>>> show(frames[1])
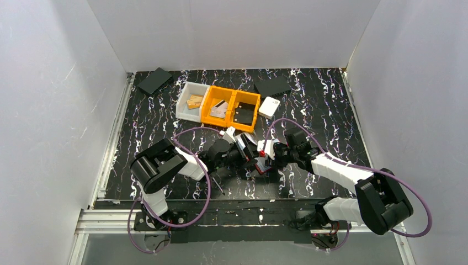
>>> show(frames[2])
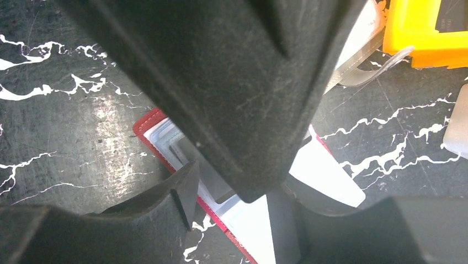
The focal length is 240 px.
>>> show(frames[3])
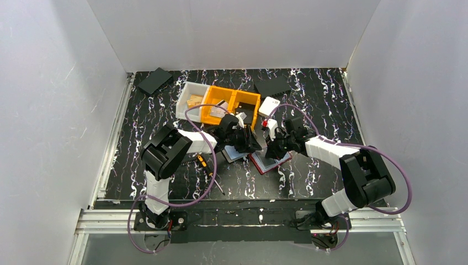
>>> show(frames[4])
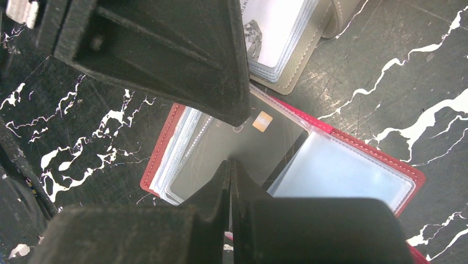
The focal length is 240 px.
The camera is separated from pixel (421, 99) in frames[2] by 22.0 cm.
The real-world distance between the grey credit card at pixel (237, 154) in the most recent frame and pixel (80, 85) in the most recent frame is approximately 14.4 cm.
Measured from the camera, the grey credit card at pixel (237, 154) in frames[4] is 15.4 cm away.
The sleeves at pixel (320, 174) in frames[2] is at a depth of 19.7 cm.
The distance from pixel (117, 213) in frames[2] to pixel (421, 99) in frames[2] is 26.3 cm.
